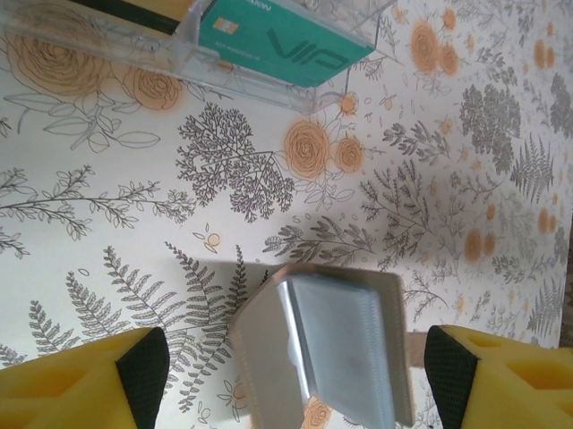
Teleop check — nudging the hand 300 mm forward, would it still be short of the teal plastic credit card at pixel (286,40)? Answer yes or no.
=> No
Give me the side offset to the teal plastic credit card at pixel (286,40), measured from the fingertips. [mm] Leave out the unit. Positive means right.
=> -4
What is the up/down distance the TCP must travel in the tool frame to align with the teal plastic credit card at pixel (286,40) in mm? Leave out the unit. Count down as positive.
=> -75
